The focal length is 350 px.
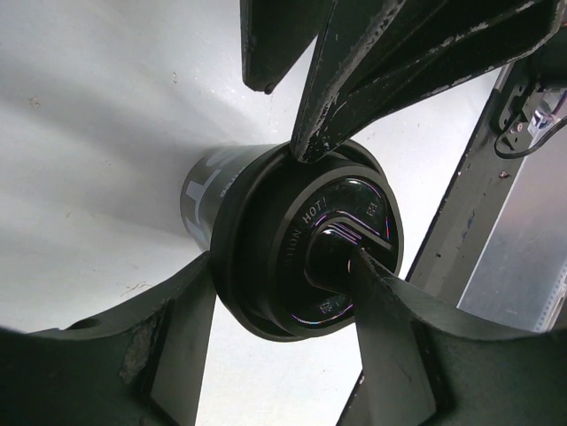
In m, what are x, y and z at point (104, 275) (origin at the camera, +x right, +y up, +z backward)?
(-0.102, -0.033, -0.193)

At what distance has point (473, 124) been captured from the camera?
0.358 metres

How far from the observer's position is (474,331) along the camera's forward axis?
6.2cm

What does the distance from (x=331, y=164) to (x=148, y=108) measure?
113 mm

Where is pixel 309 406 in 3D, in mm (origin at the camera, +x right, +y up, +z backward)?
(22, -178, -321)

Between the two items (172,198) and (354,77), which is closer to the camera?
(354,77)

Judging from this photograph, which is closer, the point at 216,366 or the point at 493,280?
the point at 216,366

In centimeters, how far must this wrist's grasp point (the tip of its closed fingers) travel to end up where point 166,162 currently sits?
9.6

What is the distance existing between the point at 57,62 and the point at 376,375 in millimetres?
187

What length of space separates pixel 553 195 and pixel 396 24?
583 millimetres

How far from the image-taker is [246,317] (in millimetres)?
137

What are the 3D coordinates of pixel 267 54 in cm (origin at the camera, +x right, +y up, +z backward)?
(-0.7, 6.2, -13.2)

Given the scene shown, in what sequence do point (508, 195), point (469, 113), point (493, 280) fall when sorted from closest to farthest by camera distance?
point (469, 113) < point (508, 195) < point (493, 280)

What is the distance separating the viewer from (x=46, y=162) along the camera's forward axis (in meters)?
0.166

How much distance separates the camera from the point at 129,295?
0.669 feet

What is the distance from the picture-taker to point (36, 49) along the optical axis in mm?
153

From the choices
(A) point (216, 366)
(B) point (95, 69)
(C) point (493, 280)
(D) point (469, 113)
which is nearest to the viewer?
(B) point (95, 69)

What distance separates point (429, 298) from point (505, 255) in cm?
46.5

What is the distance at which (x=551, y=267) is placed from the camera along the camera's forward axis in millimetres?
598

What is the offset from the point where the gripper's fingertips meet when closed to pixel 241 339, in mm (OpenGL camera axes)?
(-32, -74, -108)

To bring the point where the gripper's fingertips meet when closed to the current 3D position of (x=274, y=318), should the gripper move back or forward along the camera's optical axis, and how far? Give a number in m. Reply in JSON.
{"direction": "back", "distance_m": 0.019}

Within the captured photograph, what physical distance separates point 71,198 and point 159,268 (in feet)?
0.207

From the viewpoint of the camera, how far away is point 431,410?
0.230ft

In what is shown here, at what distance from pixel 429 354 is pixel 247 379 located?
0.774 feet

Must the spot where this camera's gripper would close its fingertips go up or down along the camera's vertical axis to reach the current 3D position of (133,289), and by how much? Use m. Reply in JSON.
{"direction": "down", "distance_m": 0.026}

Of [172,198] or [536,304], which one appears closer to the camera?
[172,198]

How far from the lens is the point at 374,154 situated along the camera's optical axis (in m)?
0.289
